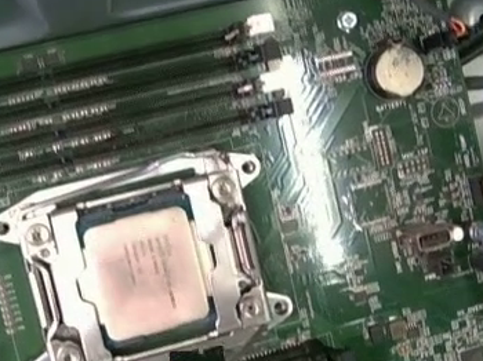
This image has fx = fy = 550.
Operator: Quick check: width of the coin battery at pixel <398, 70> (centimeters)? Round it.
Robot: 2
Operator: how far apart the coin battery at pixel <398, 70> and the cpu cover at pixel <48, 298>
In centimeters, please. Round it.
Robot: 16
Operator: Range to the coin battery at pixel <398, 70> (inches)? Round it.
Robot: 8
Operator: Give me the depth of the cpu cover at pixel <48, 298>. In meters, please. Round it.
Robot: 0.20
